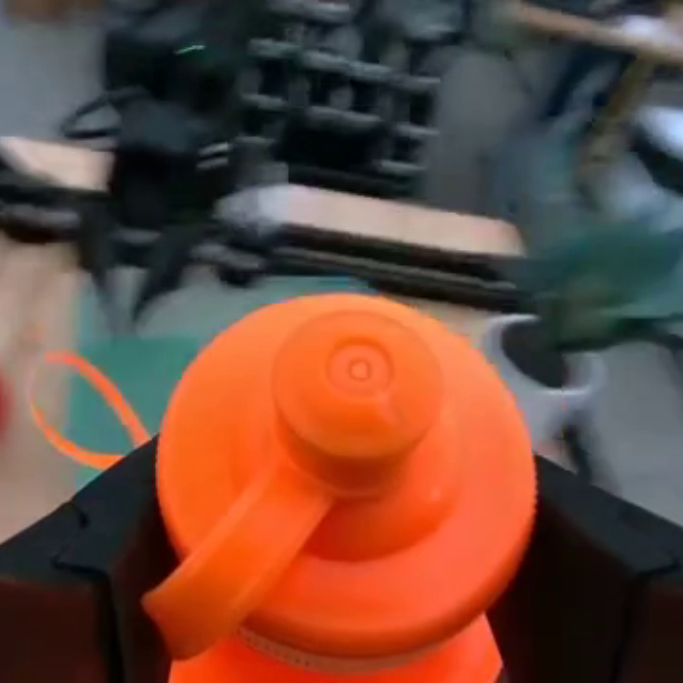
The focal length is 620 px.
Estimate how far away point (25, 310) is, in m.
0.567
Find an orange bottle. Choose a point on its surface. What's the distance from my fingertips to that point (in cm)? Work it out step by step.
Where the fingertips would meet: pixel (319, 449), depth ≈ 10.9 cm
Orange bottle: pixel (348, 480), depth ≈ 6.8 cm
Forward = object depth − fingertip depth = 6.8 − 10.9 = -4.1 cm
Right of the fingertips ≈ -0.1 cm
Down from the fingertips ≈ -0.3 cm
Total distance = √(forward² + right² + down²) = √((-4.1)² + (-0.1)² + (-0.3)²) = 4.1 cm
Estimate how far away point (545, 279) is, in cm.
45.8
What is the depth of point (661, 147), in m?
1.885
